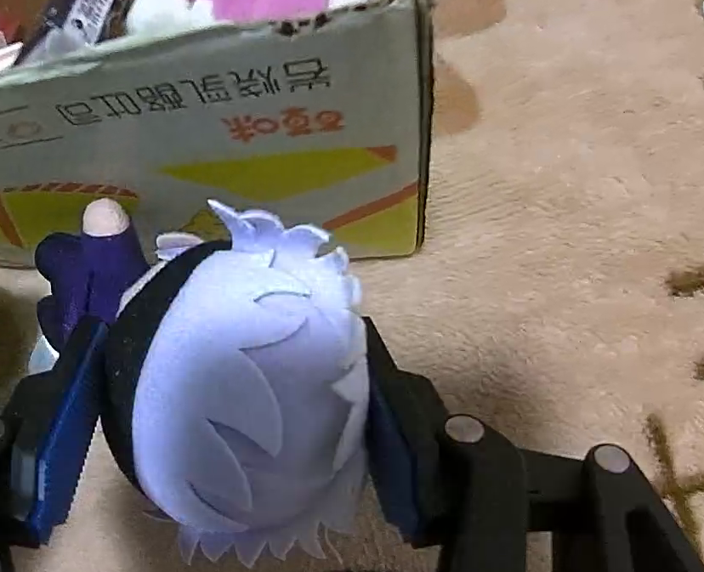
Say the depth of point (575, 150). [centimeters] About 18.3 cm.
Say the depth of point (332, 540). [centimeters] About 15.1 cm.
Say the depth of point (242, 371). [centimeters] About 8.8 cm.
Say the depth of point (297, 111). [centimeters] About 9.8 cm.
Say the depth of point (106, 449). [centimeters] About 16.3 cm.
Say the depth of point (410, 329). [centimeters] About 17.0 cm.
